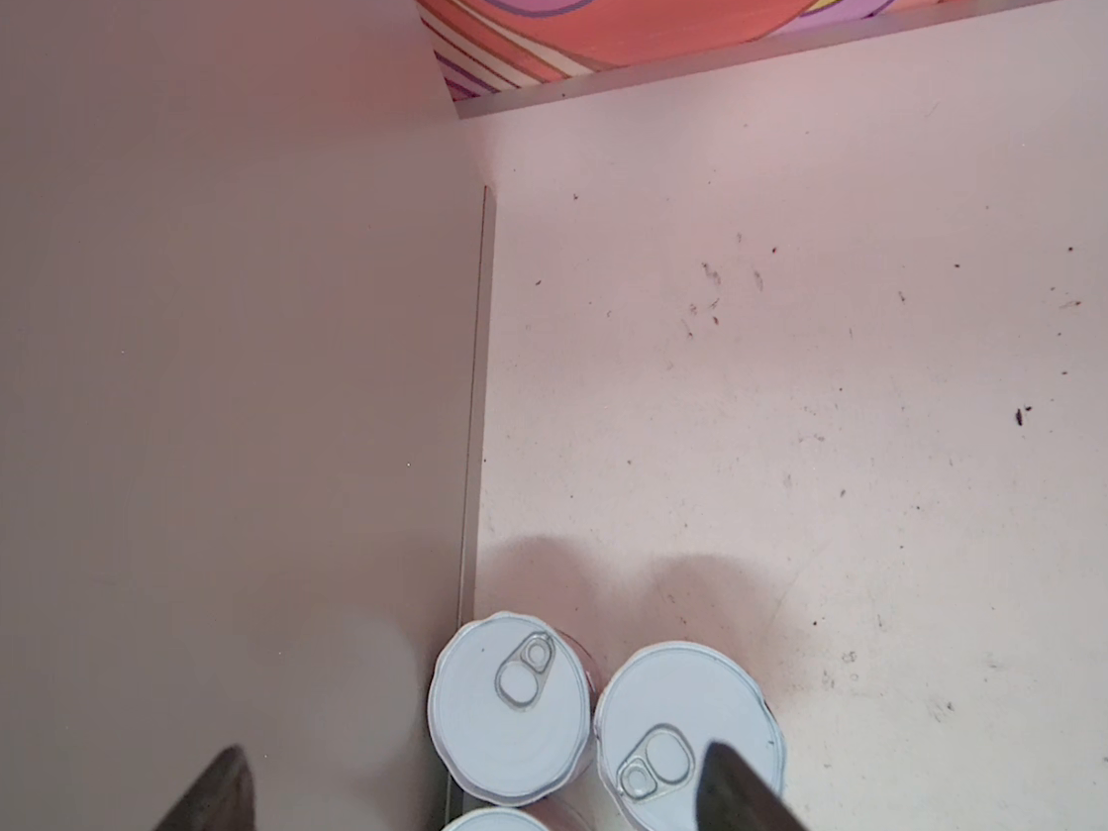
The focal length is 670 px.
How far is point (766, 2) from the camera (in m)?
0.463
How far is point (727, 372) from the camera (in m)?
0.386
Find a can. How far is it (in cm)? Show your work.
Location: (682, 699)
Edge pixels: (607, 789), (759, 689)
Size in the image = sqrt((759 - 607)**2 + (789 - 689)**2) = 182 px
Actual size ~ 7.4 cm
Distance = focal length * actual size / size in the image = 670 * 7.4 / 182 = 27.2 cm
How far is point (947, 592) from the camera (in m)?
0.316
